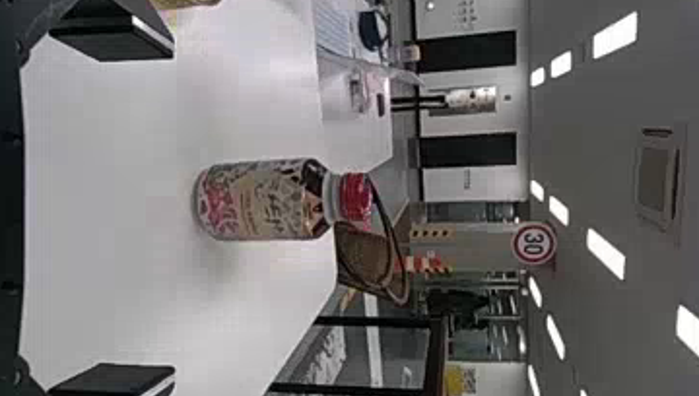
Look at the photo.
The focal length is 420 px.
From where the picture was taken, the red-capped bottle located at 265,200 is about 316 millimeters away.
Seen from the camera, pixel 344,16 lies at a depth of 1179 millimeters.
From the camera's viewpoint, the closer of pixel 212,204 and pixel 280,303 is pixel 212,204.
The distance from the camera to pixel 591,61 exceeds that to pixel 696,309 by 2167 millimeters.
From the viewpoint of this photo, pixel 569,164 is 6022 millimeters away.
